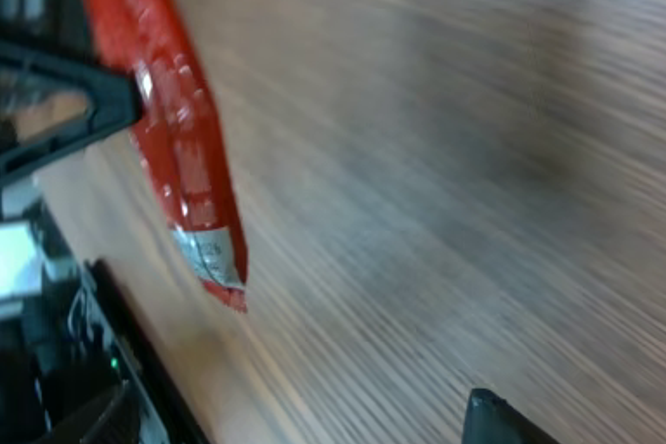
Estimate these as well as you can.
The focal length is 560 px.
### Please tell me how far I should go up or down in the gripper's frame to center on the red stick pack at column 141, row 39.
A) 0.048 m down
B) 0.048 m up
B

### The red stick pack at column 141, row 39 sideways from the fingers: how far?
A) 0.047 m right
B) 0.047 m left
B

